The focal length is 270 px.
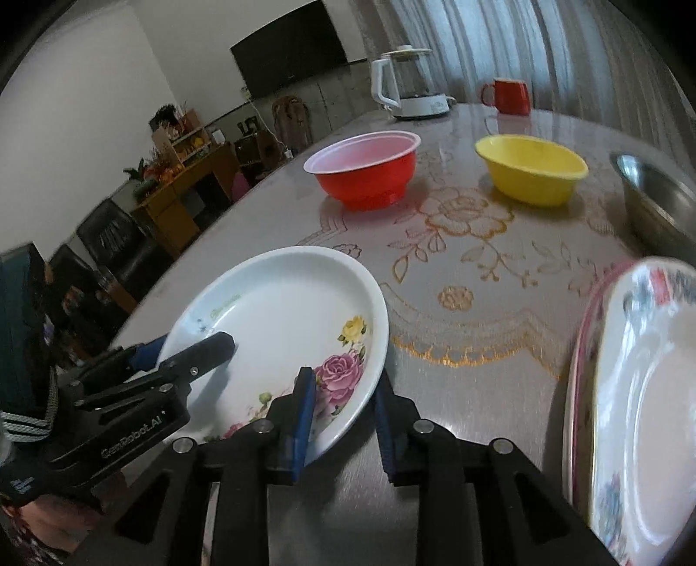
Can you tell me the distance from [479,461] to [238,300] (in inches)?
7.17

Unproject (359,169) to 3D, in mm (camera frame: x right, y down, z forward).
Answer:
(14, -106, 193)

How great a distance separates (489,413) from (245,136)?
2.764 metres

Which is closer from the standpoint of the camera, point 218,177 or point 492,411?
point 492,411

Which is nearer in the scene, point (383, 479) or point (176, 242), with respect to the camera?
point (383, 479)

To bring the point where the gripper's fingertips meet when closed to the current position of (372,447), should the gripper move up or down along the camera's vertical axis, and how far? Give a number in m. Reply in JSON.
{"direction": "down", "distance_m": 0.030}

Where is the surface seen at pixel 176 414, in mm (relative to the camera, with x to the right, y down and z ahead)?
(-70, 47, 90)

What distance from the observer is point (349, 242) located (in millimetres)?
219

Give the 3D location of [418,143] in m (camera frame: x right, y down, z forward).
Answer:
(0.069, -0.144, 0.202)

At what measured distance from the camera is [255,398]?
140 mm

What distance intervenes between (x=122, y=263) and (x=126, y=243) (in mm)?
195

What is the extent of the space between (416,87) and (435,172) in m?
0.338

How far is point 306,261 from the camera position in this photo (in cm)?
17.4

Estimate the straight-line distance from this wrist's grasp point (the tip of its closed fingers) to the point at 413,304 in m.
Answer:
0.062

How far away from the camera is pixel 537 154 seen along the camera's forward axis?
19.5cm

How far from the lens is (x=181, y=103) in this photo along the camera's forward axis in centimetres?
194.0

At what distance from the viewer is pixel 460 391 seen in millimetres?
114

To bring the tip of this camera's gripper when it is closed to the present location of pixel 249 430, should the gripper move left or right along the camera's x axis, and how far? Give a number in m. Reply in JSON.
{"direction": "left", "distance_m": 0.031}

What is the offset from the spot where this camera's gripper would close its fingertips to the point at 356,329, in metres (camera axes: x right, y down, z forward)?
(0.007, -0.022, 0.016)

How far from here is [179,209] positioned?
2080 mm

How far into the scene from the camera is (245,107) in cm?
187.7

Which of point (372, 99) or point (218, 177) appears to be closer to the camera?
point (372, 99)

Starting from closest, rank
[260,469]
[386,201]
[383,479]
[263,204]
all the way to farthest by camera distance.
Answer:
[260,469] < [383,479] < [386,201] < [263,204]

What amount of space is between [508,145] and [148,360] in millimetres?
380

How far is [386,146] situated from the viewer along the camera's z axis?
0.254 metres

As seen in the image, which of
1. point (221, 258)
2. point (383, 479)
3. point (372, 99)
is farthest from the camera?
point (372, 99)

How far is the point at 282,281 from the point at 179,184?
2.595 metres
